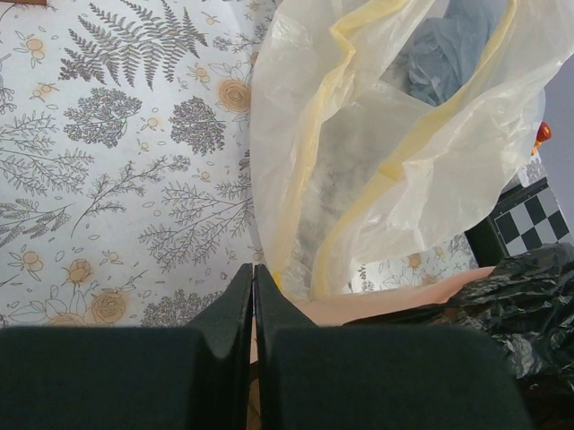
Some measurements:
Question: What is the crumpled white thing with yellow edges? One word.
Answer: Bag

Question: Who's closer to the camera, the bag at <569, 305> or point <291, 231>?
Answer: the bag at <569, 305>

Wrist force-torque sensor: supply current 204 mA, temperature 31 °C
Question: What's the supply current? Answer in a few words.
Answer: 204 mA

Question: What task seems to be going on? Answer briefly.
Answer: Handling plastic bags

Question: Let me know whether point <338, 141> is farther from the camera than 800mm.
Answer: no

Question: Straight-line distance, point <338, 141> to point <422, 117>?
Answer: 96mm

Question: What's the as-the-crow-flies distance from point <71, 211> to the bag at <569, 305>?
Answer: 343mm

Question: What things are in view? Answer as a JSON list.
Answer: ["white plastic bag with yellow trim", "black plastic bag", "bluish-grey plastic bag", "patterned tablecloth", "black-and-white checkered object", "small orange-red object", "dark gripper"]

